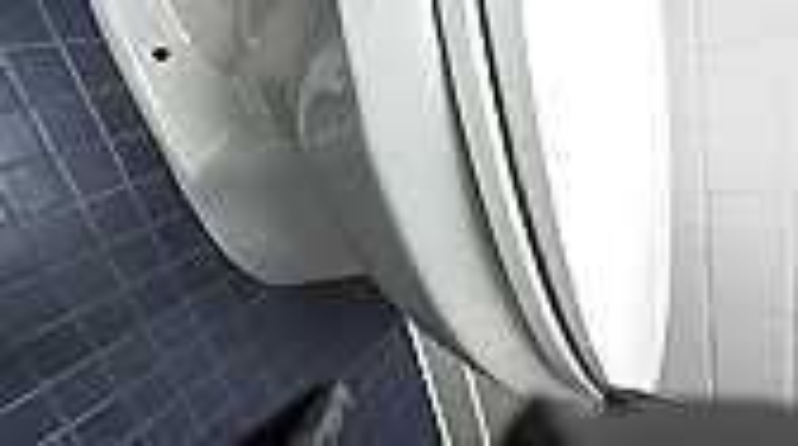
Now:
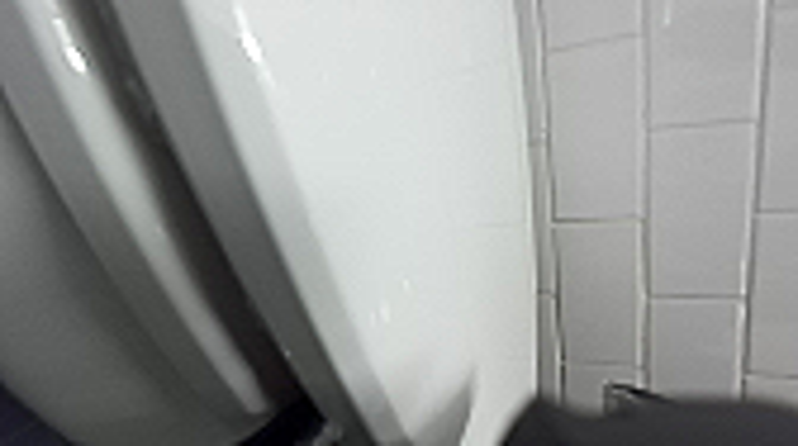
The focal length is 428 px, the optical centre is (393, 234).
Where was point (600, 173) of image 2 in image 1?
[749, 150]
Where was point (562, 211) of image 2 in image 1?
[714, 183]
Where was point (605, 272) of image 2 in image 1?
[749, 236]
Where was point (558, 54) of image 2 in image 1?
[708, 53]
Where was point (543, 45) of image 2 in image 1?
[696, 41]
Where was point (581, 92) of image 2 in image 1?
[733, 81]
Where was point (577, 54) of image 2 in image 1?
[729, 47]
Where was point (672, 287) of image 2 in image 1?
out of view
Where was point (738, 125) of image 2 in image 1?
out of view
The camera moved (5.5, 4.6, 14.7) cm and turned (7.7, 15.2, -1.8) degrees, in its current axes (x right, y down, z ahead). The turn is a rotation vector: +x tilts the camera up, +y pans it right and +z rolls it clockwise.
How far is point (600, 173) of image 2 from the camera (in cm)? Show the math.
Match in image 1: (749, 150)
Lens distortion: small
Without the rotation = (749, 150) rotated by (-7.7, -15.2, 1.8) degrees = (586, 225)
Parallax in y = 225 − 173 = 52 px
Pixels from centre = 225 − 234 = -9 px
Depth = (focal length × move down − pixels from centre × move ahead) ÷ parallax = (428 × 4.6 − (-9) × 14.7) ÷ 52 = (1968.8 − (-132.3)) ÷ 52 = 2101.1 ÷ 52 = 40.4 cm
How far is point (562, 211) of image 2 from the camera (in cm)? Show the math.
Match in image 1: (714, 183)
Lens distortion: small
Without the rotation = (714, 183) rotated by (-7.7, -15.2, 1.8) degrees = (562, 251)
Parallax in y = 251 − 211 = 40 px
Pixels from centre = 251 − 234 = 17 px
Depth = (focal length × move down − pixels from centre × move ahead) ÷ parallax = (428 × 4.6 − 17 × 14.7) ÷ 40 = (1968.8 − 249.9) ÷ 40 = 1718.9 ÷ 40 = 43.0 cm
